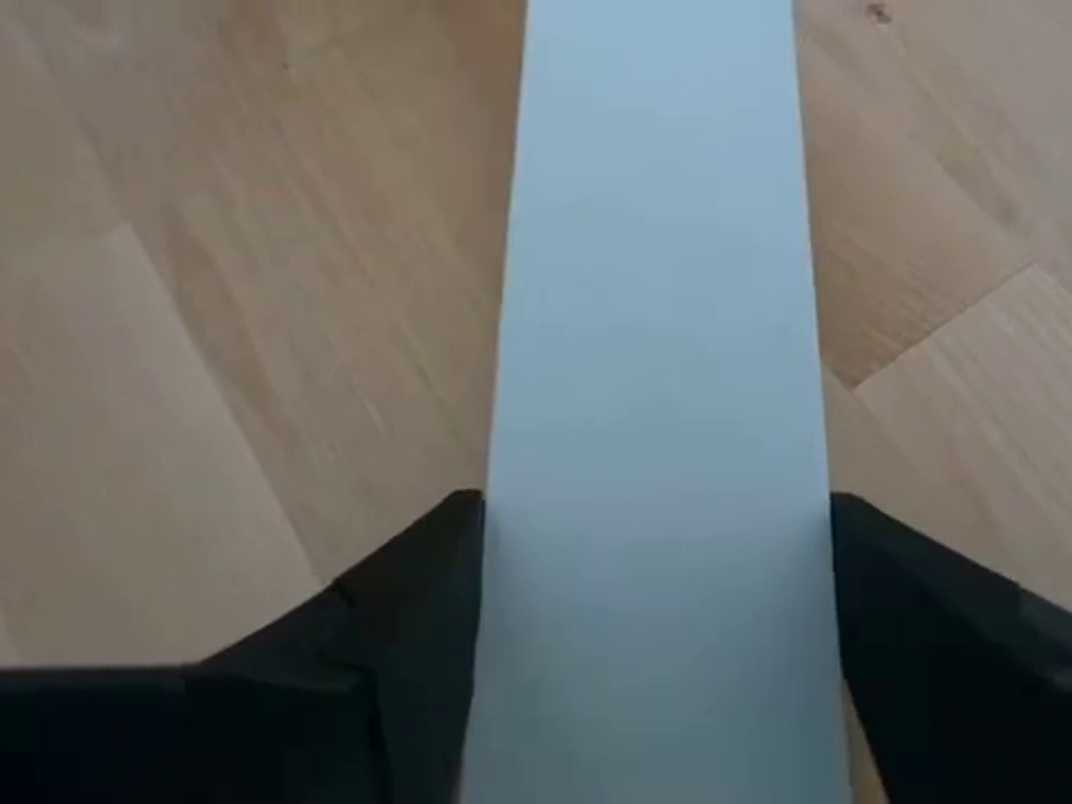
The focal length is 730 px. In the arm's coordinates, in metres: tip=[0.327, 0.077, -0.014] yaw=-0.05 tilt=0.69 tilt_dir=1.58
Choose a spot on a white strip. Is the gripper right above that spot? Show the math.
White strip: at (655, 668)
Where the gripper would land: (645, 528)
Offset right in the image ≈ 0.001 m
Offset up in the image ≈ -0.020 m
Image right, in the arm's axes = (cos(yaw), sin(yaw)) = (cos(-0.05), sin(-0.05)) = (0.999, -0.050)
Image up, in the arm's axes = (-sin(yaw), cos(yaw)) = (0.050, 0.999)
Move = offset right × image right + offset up × image up = 0.001 × (0.999, -0.050) + (-0.020) × (0.050, 0.999) = (0.000, -0.020) m
Target = tip + move = (0.327, 0.077) + (0.000, -0.020) = (0.327, 0.057) m
Distance to move = √(0.000² + (-0.020)²) = 0.02000 m
Lined up (within 0.02 m)? 0.02000 ≥ 0.02, so no
